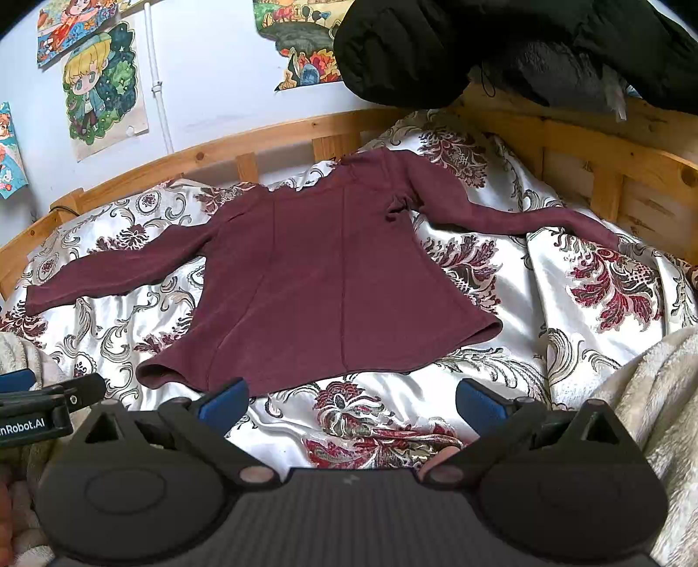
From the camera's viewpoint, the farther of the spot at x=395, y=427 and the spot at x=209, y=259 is the spot at x=209, y=259.
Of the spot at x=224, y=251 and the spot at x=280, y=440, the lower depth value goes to the spot at x=280, y=440.
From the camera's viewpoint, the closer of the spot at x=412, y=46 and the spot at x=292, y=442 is the spot at x=292, y=442.
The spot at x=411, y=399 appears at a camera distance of 27 cm.
